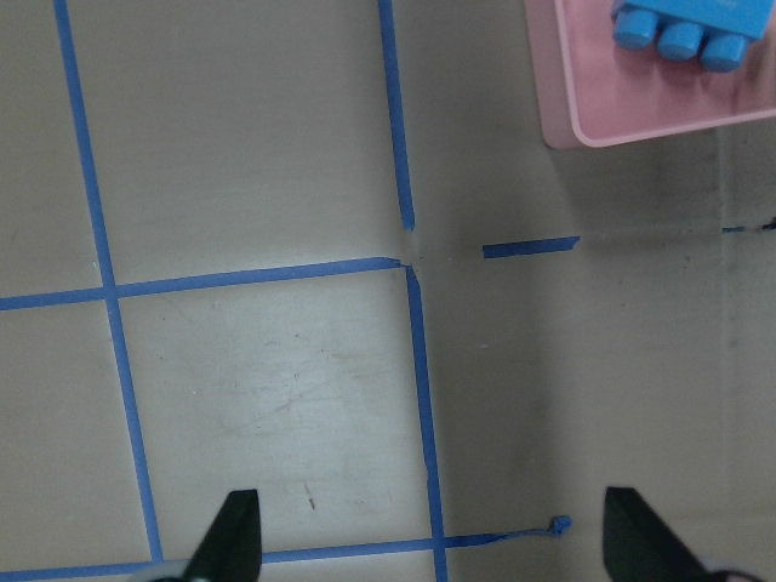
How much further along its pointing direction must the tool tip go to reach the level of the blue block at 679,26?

7.4 in

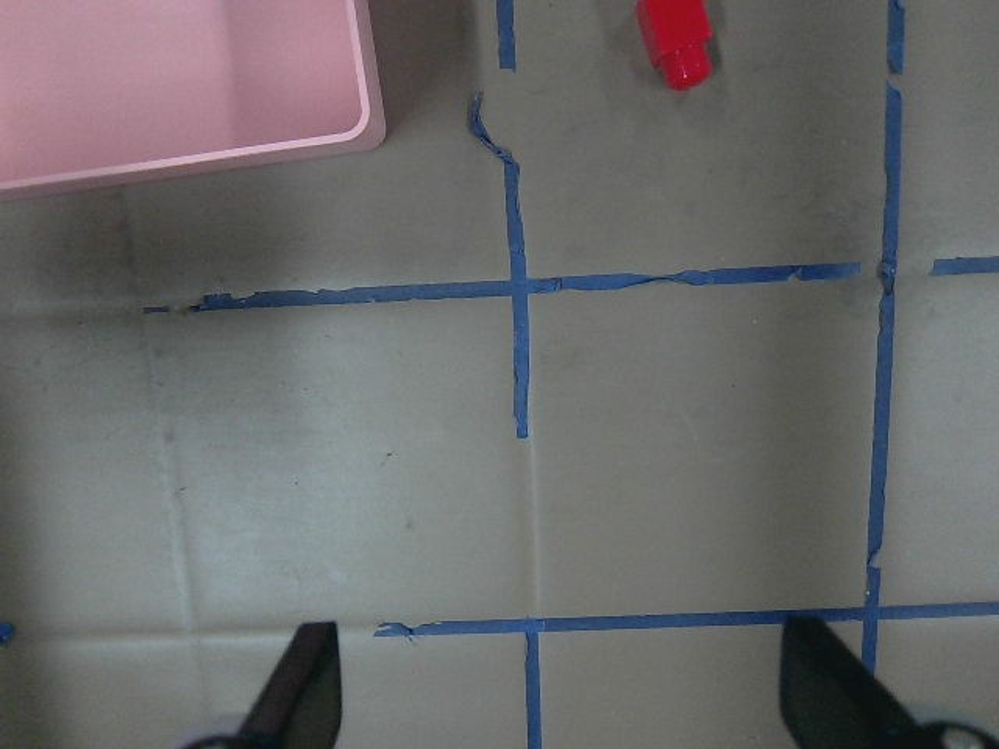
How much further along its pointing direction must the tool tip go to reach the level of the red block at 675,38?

10.8 in

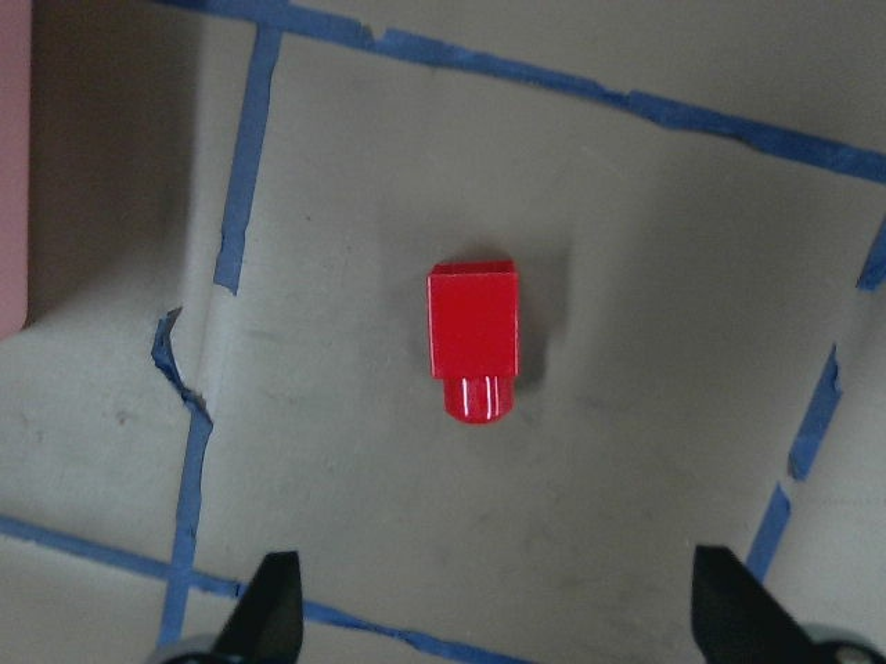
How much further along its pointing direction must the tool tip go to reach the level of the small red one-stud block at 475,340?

2.5 in

